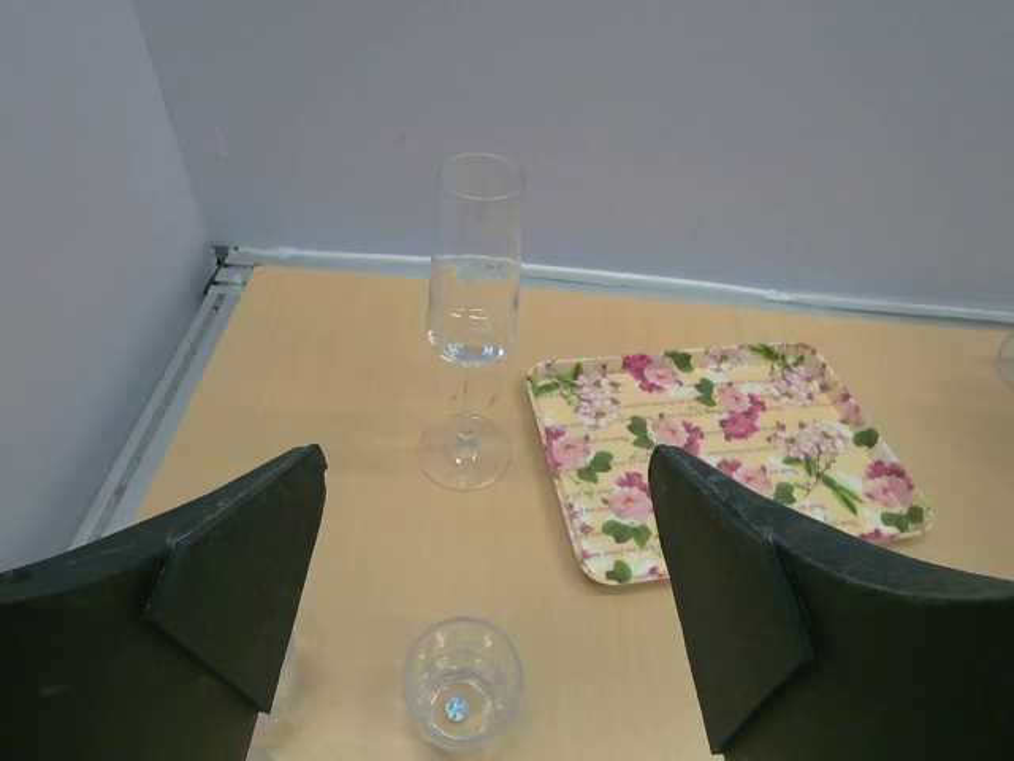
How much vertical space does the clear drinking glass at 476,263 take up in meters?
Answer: 0.247
